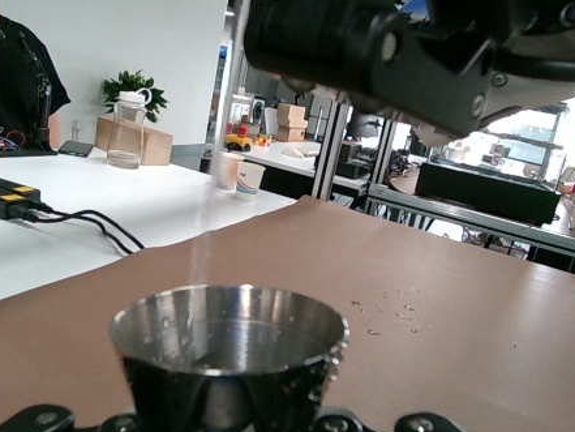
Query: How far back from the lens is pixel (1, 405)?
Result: About 36.9 cm.
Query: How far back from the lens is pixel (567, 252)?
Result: About 167.8 cm.
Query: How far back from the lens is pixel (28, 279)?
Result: About 59.3 cm.
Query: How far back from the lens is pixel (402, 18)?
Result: About 13.4 cm.
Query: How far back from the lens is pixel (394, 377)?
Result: About 53.4 cm.
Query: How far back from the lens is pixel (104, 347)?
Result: About 47.1 cm.
